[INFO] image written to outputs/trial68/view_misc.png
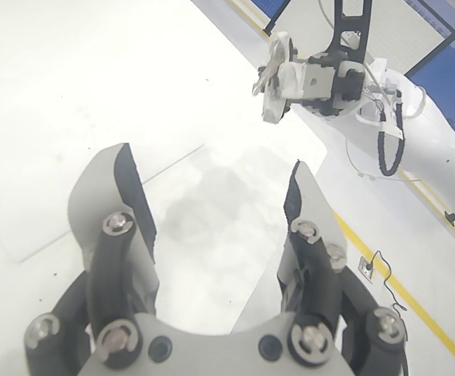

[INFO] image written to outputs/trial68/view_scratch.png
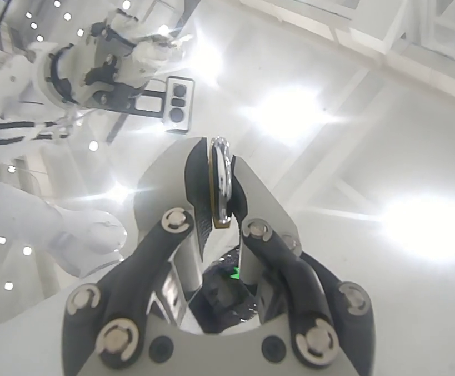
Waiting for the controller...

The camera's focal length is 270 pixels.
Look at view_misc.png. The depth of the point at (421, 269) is 2.006 m.
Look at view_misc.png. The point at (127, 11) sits 0.508 m from the camera.
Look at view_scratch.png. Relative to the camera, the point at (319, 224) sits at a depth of 4.017 m.
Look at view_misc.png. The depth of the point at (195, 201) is 0.377 m.
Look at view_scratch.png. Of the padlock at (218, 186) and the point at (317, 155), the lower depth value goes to the padlock at (218, 186).
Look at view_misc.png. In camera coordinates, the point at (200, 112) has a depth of 0.481 m.
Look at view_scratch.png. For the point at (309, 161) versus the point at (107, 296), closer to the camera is the point at (107, 296).
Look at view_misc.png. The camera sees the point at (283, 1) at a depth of 2.759 m.
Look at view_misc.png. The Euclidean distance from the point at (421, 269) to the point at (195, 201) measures 2.296 m.
